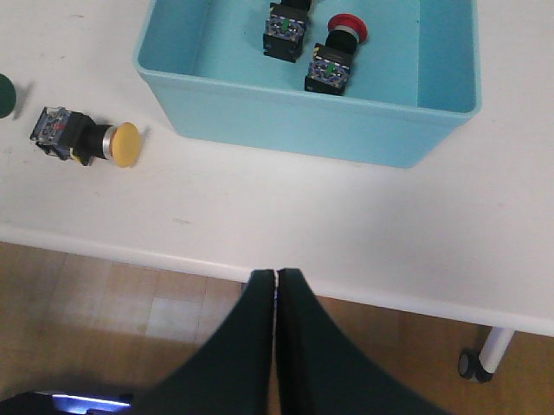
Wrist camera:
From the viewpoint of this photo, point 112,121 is 15 inches away.
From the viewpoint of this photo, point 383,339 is 50 inches away.
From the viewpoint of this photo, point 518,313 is 13 inches away.
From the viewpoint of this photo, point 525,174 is 15 inches away.
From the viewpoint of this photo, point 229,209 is 14 inches away.
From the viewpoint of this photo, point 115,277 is 42 inches away.
